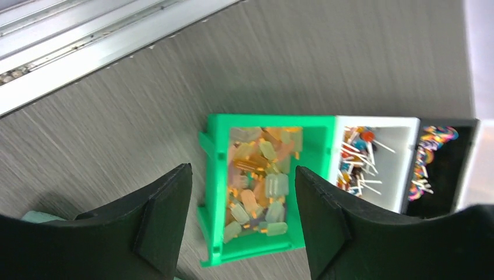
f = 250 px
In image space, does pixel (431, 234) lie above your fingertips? No.
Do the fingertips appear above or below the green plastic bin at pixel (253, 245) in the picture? The fingertips appear above the green plastic bin at pixel (253, 245) in the picture.
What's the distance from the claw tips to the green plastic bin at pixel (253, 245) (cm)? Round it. It measures 17 cm.
